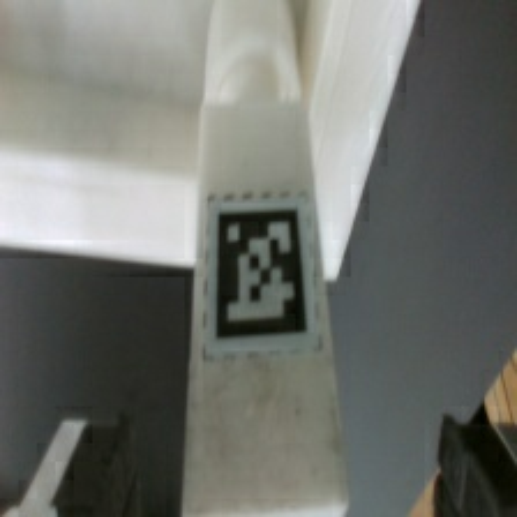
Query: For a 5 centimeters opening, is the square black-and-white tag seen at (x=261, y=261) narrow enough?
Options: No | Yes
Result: Yes
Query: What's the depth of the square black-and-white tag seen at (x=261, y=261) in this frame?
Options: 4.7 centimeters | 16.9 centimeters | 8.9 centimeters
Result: 8.9 centimeters
